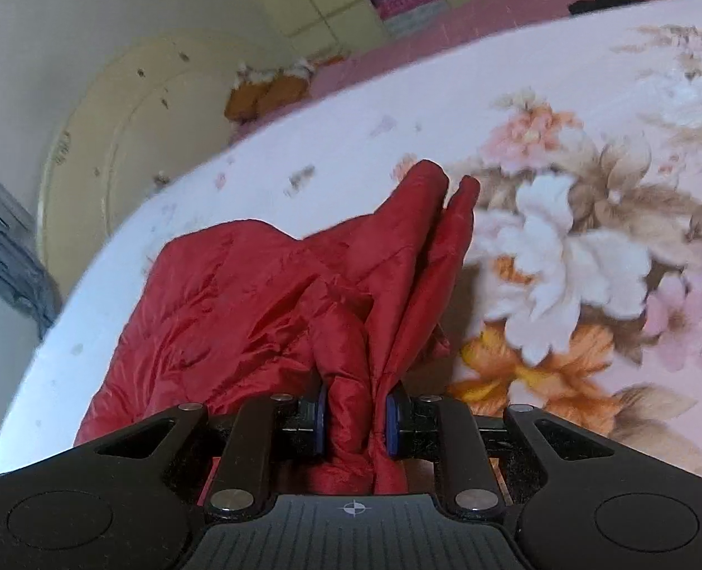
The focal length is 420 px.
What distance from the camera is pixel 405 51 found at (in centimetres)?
149.0

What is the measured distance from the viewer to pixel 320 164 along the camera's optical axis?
48.3 cm

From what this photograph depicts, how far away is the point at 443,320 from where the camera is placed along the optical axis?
247 millimetres

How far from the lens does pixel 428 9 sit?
1.963m

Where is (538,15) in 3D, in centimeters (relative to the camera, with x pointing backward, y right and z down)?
(-110.9, 64.4, -93.0)

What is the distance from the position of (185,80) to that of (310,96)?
1.796ft

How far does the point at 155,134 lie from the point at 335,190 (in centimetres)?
125.1

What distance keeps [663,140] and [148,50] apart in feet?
5.657

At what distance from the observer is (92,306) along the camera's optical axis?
2.012 feet

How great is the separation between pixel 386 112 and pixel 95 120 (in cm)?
115.3

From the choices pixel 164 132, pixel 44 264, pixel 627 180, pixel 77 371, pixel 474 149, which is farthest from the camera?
pixel 164 132

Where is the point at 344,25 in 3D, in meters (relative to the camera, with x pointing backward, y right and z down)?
(-2.129, -0.046, -1.537)

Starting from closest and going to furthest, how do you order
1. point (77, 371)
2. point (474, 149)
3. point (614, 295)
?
point (614, 295) → point (474, 149) → point (77, 371)

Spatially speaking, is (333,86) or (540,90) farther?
(333,86)

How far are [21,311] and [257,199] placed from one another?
92.3 cm

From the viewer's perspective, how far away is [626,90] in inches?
11.41

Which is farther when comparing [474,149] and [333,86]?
[333,86]

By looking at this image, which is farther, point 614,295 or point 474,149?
point 474,149

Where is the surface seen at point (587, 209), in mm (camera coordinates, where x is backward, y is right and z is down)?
(-238, 155, -49)

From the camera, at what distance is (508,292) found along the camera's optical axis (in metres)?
0.235

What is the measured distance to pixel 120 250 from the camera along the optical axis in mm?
718

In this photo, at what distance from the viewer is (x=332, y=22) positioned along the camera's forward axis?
6.970ft

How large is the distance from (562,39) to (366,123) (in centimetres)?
27.6
